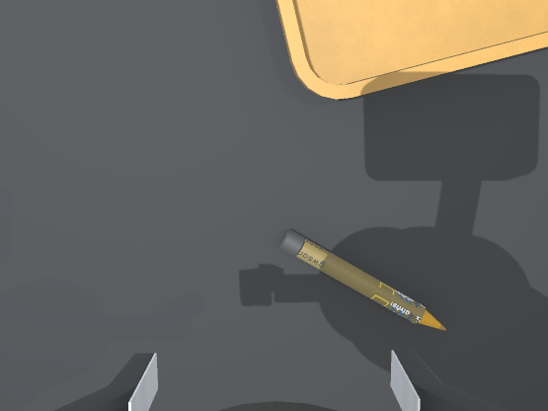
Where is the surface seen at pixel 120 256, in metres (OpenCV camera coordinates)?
(-0.092, 0.031, 0.308)

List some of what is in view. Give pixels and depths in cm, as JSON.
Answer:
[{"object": "marker", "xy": [356, 279], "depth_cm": 30.2}]

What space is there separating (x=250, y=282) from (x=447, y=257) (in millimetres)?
122

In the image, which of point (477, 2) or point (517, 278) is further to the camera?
point (517, 278)

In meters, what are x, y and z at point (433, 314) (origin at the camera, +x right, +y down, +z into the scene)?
(0.101, 0.069, 0.322)

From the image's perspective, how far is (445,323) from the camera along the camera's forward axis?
0.323 meters

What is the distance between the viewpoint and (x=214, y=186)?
300 mm

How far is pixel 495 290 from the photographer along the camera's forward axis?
1.046ft

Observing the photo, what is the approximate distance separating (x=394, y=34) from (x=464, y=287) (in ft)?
0.523

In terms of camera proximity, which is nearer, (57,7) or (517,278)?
(57,7)

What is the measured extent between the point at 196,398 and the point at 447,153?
0.720ft

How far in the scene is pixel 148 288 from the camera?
1.028 feet

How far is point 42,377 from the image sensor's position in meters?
0.326

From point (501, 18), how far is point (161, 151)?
0.666 feet

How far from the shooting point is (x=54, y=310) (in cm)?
31.5

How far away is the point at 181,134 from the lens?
29.3cm

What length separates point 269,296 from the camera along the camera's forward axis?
316mm

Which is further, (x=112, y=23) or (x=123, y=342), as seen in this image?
(x=123, y=342)
